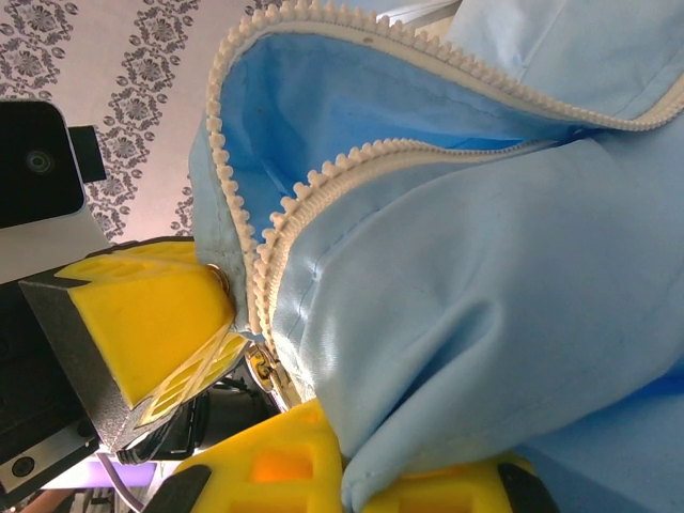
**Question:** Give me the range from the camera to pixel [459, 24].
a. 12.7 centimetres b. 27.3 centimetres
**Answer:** b

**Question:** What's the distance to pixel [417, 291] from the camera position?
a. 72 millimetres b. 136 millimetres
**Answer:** a

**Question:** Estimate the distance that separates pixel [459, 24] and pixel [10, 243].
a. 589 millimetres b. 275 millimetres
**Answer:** b

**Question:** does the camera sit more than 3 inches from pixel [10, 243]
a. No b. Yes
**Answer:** b

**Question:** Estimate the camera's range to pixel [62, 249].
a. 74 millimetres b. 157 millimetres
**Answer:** b

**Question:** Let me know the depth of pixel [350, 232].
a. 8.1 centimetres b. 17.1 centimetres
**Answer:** a

